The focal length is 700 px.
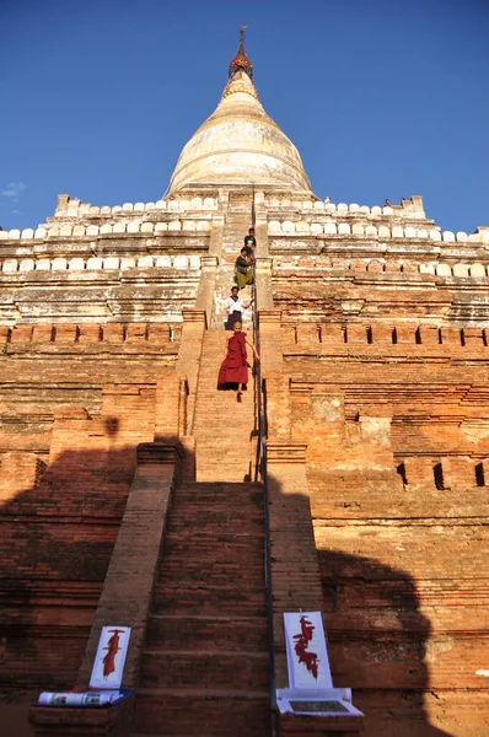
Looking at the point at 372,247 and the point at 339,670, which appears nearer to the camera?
the point at 339,670

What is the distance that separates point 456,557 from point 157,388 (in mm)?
4436

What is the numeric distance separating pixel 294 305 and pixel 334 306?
0.90m

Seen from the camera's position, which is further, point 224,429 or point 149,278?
point 149,278

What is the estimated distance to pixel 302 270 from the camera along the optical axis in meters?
17.2

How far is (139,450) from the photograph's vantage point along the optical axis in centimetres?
811

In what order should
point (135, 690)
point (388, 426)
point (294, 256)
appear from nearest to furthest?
point (135, 690) < point (388, 426) < point (294, 256)

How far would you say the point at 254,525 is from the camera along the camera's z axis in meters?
7.42

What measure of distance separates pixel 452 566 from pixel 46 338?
899cm

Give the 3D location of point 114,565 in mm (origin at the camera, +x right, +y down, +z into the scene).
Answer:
(-1210, 1840, 6539)

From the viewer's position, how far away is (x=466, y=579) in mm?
6910

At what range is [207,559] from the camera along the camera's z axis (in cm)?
693

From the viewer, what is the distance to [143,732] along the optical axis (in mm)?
5309

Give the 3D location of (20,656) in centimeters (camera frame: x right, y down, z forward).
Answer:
(-217, 279, 679)

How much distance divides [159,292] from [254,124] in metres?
21.0

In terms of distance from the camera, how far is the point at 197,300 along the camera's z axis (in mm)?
15805

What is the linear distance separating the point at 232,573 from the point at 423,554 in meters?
2.00

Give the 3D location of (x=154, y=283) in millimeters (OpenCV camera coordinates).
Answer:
(-2271, -2148, 17625)

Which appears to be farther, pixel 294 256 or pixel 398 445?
pixel 294 256

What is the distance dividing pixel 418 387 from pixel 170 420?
13.6 ft

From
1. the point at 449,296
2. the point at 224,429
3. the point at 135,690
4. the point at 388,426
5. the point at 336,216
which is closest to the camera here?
the point at 135,690

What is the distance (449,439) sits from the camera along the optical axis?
34.6 ft

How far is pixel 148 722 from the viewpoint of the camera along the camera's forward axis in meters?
5.36
